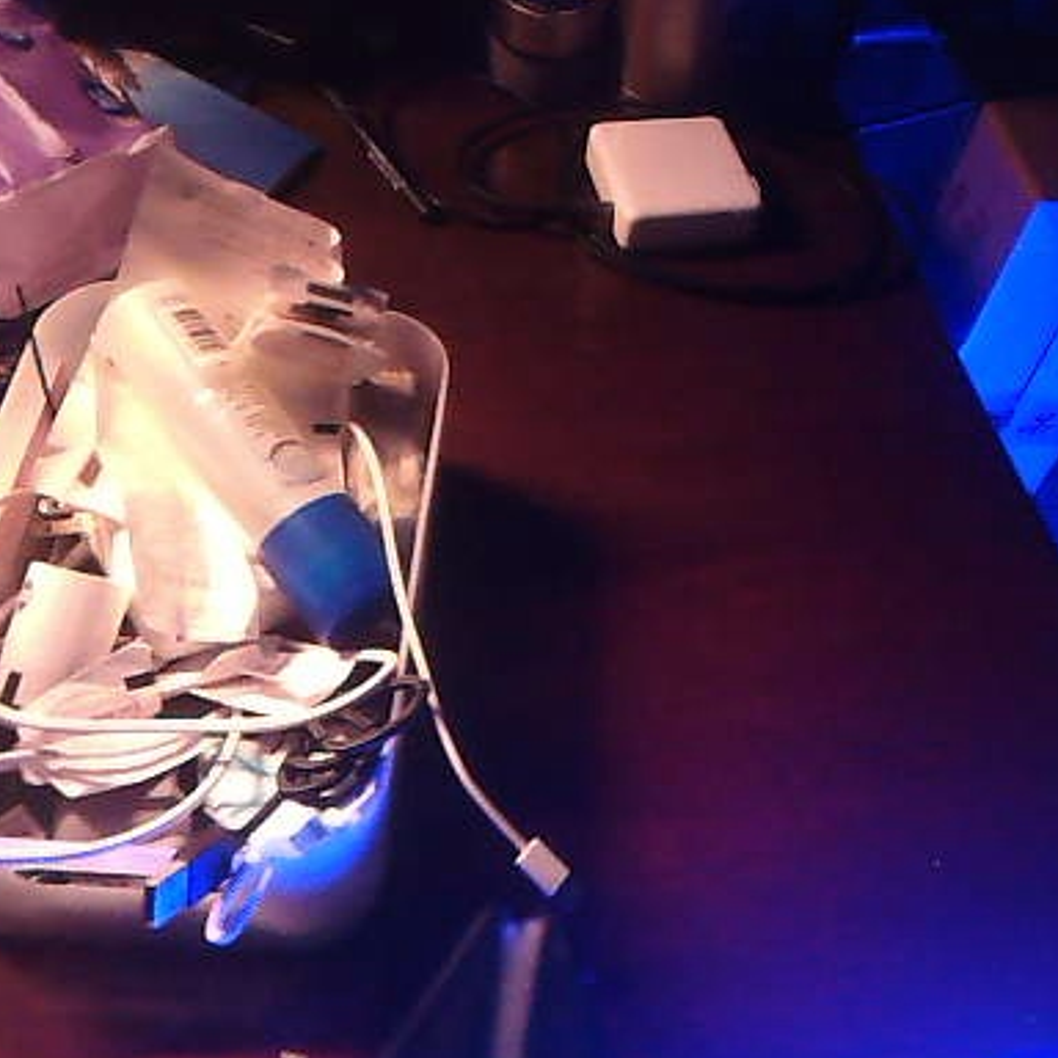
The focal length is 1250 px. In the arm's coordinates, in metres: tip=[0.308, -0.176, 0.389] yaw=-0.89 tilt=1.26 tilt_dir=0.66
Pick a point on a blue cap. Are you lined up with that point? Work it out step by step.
Blue cap: at (320, 557)
Where the gripper would land if lowered vertically: below the image
Gap right in the image: about -0.079 m
Gap up in the image: about 0.223 m
Image right, in the arm's axes = (cos(yaw), sin(yaw)) = (cos(-0.89), sin(-0.89)) = (0.629, -0.777)
Image up, in the arm's axes = (-sin(yaw), cos(yaw)) = (0.777, 0.629)
Move = gap right * image right + gap up * image up = -0.079 * (0.629, -0.777) + 0.223 * (0.777, 0.629) = (0.124, 0.202) m
New position = tip + move = (0.308, -0.176) + (0.124, 0.202) = (0.432, 0.026) m
Length of the move = sqrt(0.124^2 + 0.202^2) = 0.237 m
Lined up (within 0.02 m)? 0.237 >= 0.02, so no
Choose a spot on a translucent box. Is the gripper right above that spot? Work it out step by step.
Translucent box: at (329, 866)
Where the gripper would land if lowered vertically: below the image
Gap right in the image: about -0.058 m
Gap up in the image: about 0.122 m
Image right, in the arm's axes = (cos(yaw), sin(yaw)) = (cos(-0.89), sin(-0.89)) = (0.629, -0.777)
Image up, in the arm's axes = (-sin(yaw), cos(yaw)) = (0.777, 0.629)
Move = gap right * image right + gap up * image up = -0.058 * (0.629, -0.777) + 0.122 * (0.777, 0.629) = (0.058, 0.122) m
New position = tip + move = (0.308, -0.176) + (0.058, 0.122) = (0.366, -0.054) m
Length of the move = sqrt(0.058^2 + 0.122^2) = 0.135 m
Lined up (within 0.02 m)? 0.135 >= 0.02, so no
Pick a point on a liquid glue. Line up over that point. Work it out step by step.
Liquid glue: at (208, 436)
Where the gripper would land if lowered vertically: below the image
Gap right in the image: about -0.125 m
Gap up in the image: about 0.262 m
Image right, in the arm's axes = (cos(yaw), sin(yaw)) = (cos(-0.89), sin(-0.89)) = (0.629, -0.777)
Image up, in the arm's axes = (-sin(yaw), cos(yaw)) = (0.777, 0.629)
Move = gap right * image right + gap up * image up = -0.125 * (0.629, -0.777) + 0.262 * (0.777, 0.629) = (0.125, 0.262) m
New position = tip + move = (0.308, -0.176) + (0.125, 0.262) = (0.433, 0.086) m
Length of the move = sqrt(0.125^2 + 0.262^2) = 0.290 m
Lined up already (within 0.02 m)? 0.290 >= 0.02, so no
